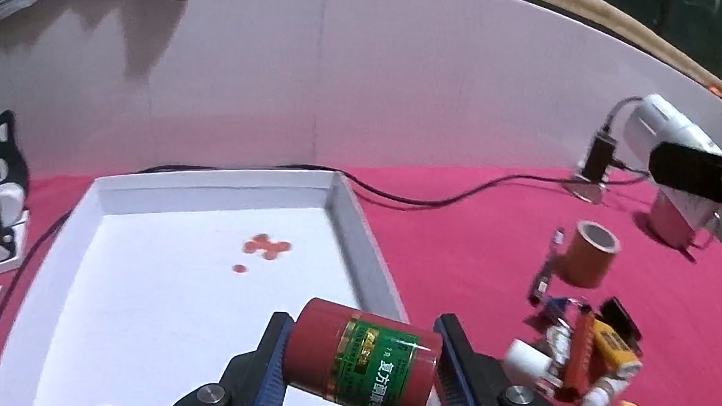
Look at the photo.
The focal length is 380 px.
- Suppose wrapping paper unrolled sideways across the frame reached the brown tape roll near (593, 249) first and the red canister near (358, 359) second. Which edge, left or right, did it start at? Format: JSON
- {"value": "right"}
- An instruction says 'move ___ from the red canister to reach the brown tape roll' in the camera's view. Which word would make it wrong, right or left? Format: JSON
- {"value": "left"}
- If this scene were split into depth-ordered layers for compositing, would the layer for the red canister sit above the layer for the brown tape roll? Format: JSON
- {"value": "yes"}
